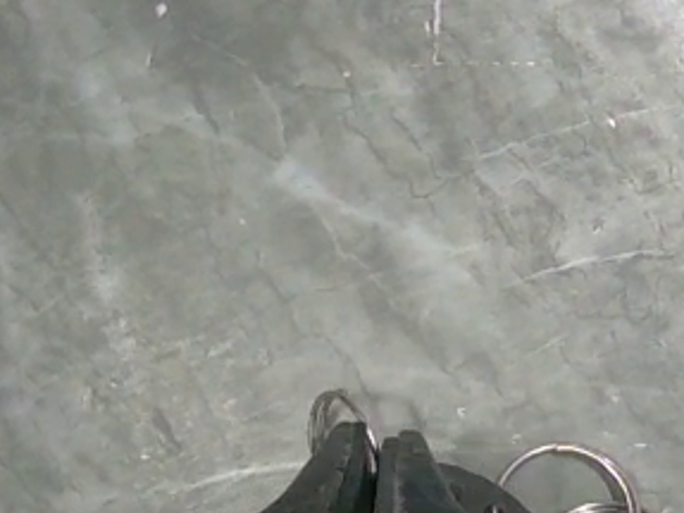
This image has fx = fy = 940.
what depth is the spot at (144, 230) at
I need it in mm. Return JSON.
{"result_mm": 175}
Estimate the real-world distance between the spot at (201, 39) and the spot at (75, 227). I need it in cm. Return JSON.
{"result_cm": 4.2}
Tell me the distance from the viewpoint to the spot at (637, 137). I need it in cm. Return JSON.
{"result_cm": 16.1}
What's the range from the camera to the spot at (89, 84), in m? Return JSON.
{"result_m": 0.181}
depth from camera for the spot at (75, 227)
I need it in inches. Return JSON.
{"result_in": 7.0}
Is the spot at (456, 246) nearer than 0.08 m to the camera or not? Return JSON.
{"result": false}
